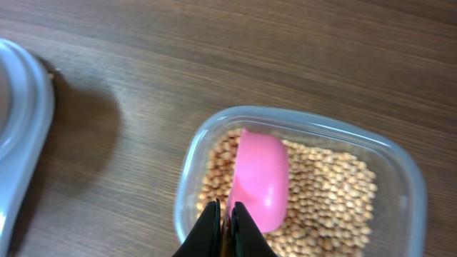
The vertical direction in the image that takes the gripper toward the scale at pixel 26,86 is up.
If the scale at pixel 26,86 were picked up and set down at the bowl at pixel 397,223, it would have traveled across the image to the right.
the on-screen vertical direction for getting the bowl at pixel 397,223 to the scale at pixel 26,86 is up
